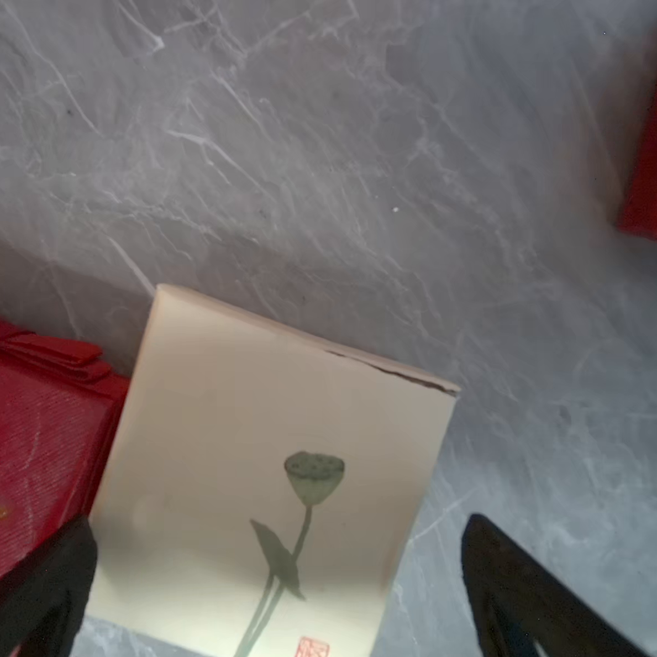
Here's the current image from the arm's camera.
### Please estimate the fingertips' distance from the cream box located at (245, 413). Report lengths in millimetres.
That's about 30 mm.

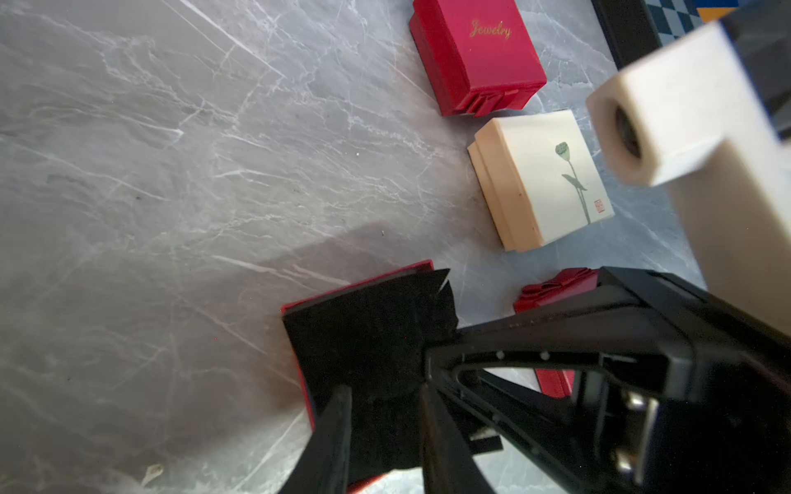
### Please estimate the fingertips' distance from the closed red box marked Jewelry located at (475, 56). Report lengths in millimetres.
That's about 208 mm.

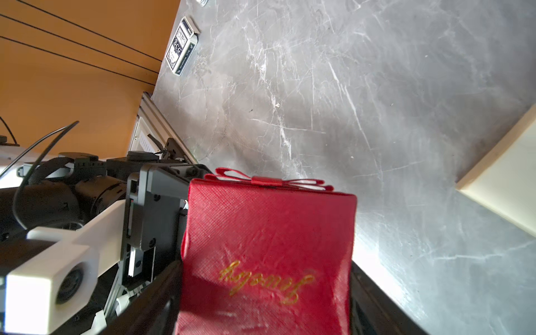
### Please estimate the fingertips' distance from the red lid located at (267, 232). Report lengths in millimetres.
That's about 23 mm.

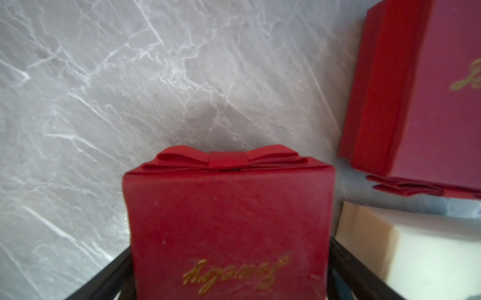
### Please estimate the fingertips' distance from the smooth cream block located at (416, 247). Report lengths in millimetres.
That's about 84 mm.

